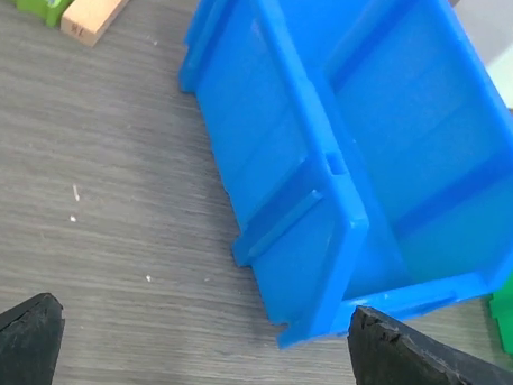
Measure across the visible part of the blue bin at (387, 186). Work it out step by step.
Physical size: about 17.3 cm
Edges: (222, 178), (495, 93)
Apparent size = sqrt((495 - 222)^2 + (178 - 93)^2) = 286 px
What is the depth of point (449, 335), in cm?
35.2
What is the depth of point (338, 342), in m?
0.32
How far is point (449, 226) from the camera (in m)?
0.32
